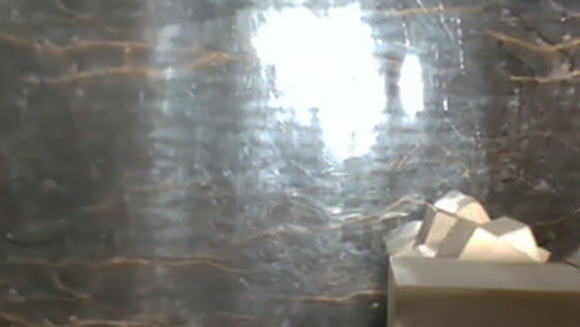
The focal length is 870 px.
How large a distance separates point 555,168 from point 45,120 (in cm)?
26.9

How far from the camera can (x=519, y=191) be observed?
1.471ft

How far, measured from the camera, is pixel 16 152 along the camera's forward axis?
46.8cm

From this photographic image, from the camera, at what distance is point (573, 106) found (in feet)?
1.464

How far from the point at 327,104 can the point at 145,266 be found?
12.8 cm

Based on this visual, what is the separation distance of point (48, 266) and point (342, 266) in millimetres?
155

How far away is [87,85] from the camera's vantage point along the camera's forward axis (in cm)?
46.6

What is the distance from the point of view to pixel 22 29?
1.537 feet

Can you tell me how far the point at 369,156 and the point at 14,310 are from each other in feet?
0.667

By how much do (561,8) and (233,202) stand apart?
0.656ft

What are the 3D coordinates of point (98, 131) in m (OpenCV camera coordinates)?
(-0.100, -0.017, 0.465)

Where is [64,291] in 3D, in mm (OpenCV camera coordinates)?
(-118, 67, 466)

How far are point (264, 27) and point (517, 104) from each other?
0.139m

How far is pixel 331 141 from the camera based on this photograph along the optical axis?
0.456 m

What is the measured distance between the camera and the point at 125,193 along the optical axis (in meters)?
0.464

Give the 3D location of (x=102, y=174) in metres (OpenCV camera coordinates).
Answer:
(-0.098, 0.006, 0.465)

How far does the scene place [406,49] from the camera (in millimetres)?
453

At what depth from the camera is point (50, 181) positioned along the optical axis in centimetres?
46.7
